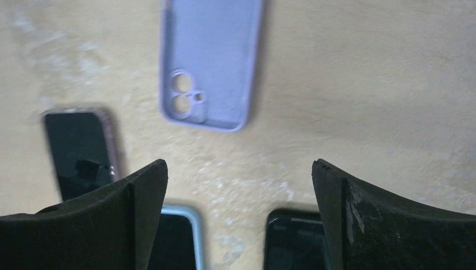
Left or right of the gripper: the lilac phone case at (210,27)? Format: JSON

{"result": "left"}

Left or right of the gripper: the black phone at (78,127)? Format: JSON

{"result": "left"}

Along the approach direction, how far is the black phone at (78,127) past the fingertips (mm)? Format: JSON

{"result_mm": 70}

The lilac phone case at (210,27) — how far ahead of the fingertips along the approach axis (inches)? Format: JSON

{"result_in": 4.1}

